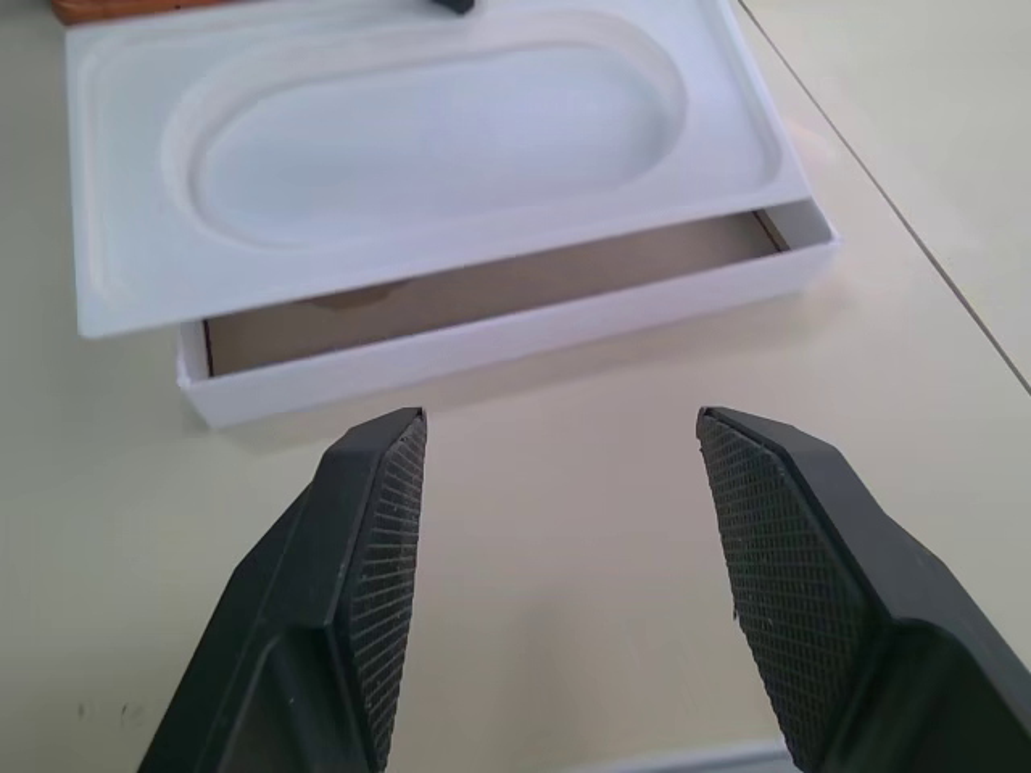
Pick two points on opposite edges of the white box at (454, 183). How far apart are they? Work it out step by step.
Physical size ≈ 18.7 cm
Edges: (76, 236), (787, 138)
Apparent size = √((787 − 76)² + (236 − 138)²) = 718 px
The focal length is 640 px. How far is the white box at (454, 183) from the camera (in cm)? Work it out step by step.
Distance = focal length × physical size / apparent size = 640 × 18.7 / 718 = 16.7 cm
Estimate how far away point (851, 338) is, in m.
0.190
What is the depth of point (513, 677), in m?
0.117
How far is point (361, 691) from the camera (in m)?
0.062
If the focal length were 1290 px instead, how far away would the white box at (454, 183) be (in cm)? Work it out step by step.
Distance = focal length × physical size / apparent size = 1290 × 18.7 / 718 = 33.6 cm
